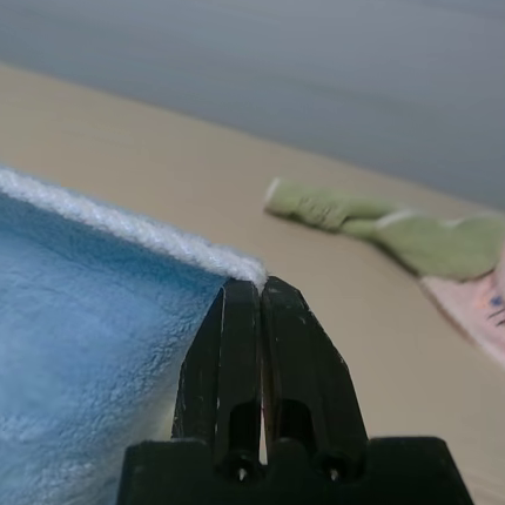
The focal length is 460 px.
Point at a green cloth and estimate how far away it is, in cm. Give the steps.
Pixel: (460, 249)
Endpoints: (284, 217), (501, 252)
Apparent size = √((501 − 284)² + (252 − 217)²) = 220 px
Real size ≈ 26.6 cm
Distance = focal length × real size / apparent size = 460 × 26.6 / 220 = 55.6 cm
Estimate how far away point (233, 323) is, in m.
0.100
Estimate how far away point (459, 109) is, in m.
0.954
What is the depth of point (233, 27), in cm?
103.2
